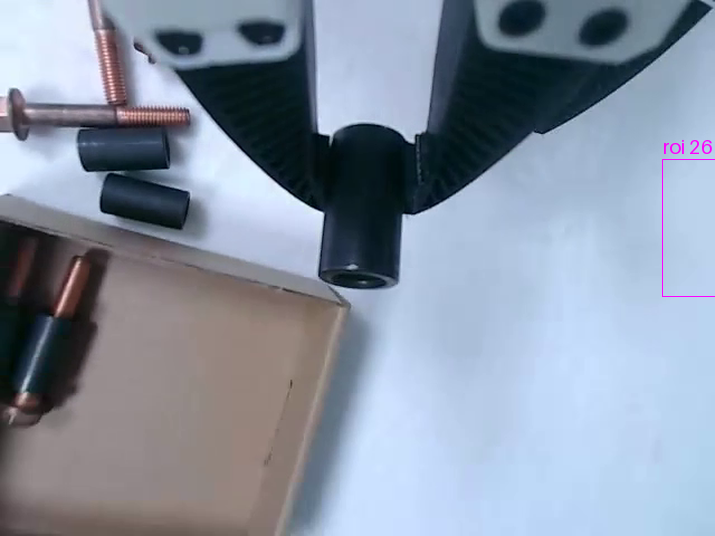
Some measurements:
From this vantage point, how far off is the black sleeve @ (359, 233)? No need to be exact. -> 0.12 metres
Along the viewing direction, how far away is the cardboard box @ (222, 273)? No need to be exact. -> 0.19 metres
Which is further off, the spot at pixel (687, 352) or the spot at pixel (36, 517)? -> The spot at pixel (687, 352)
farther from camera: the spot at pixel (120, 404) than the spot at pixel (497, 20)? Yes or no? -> Yes
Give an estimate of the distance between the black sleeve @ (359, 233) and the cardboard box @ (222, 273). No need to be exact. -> 0.09 metres
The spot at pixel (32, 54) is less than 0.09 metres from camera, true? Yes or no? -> No
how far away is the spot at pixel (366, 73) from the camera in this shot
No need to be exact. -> 0.25 metres
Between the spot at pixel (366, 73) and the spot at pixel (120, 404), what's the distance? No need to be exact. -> 0.20 metres
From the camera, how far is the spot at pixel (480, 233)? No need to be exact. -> 0.27 metres
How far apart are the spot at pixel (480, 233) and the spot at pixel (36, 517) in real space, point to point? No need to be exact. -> 0.26 metres
